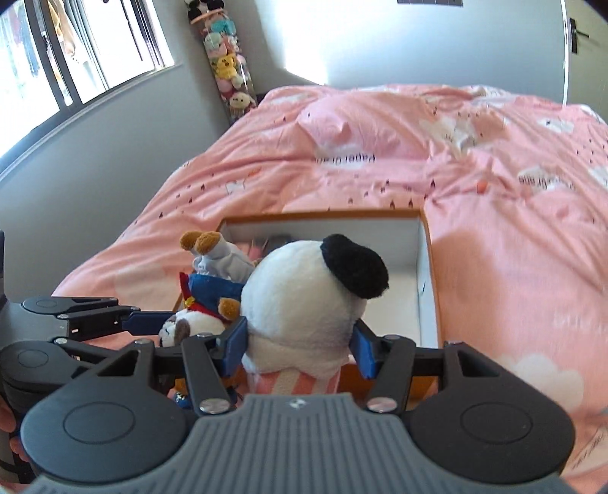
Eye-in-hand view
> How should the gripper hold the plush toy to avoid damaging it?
Gently, without pulling its seams
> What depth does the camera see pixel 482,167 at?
50.7 centimeters
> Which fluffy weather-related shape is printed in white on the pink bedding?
Cloud
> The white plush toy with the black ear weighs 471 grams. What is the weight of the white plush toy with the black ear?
471 grams
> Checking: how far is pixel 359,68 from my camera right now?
151.2 centimeters
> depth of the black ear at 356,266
12.4 centimeters
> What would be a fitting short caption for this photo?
Robot gripper handling a plush toy
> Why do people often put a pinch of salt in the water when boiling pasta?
Salting the water seasons the pasta as it cooks.
